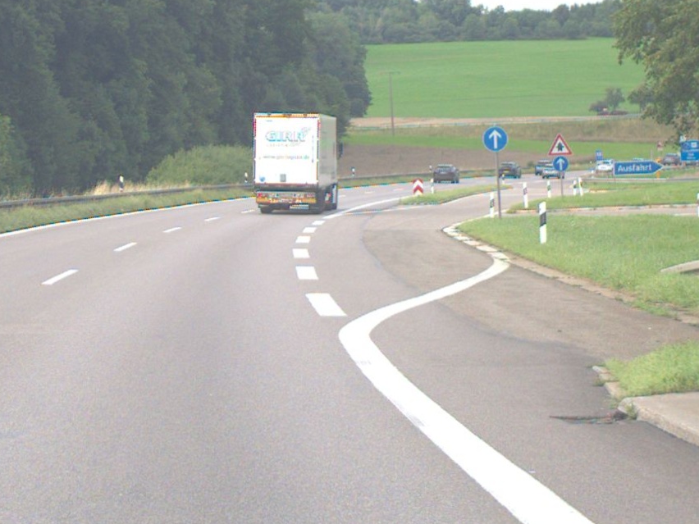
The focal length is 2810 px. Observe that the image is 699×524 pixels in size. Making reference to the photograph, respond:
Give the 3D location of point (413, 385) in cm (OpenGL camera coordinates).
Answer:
(48, -91, -2099)

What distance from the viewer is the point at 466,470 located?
15.2 metres

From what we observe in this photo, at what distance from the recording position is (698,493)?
1394cm

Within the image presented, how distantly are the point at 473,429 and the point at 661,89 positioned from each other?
59.1m

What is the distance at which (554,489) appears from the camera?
1415 cm

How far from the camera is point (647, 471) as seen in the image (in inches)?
597

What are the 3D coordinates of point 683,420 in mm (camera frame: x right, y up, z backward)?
(2095, -985, -17844)

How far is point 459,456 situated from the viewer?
51.9 feet

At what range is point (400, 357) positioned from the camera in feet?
79.3

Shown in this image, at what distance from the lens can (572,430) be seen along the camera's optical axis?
17.7 m

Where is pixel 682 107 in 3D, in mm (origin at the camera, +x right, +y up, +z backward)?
(8971, 4142, -76582)

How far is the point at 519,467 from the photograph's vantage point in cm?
1522

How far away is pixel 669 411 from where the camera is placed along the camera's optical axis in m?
18.6

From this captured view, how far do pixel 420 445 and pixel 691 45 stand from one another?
59.4m
